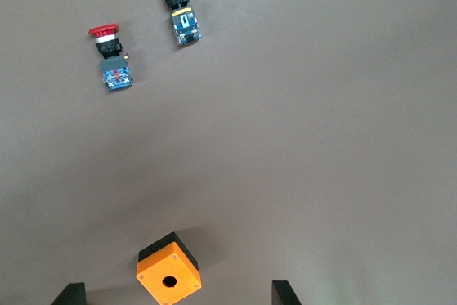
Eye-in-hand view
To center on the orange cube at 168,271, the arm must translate left.
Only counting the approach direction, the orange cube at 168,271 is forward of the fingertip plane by 11.6 inches.
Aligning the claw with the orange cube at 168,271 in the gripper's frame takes 1.3 inches left and 4.8 inches down.
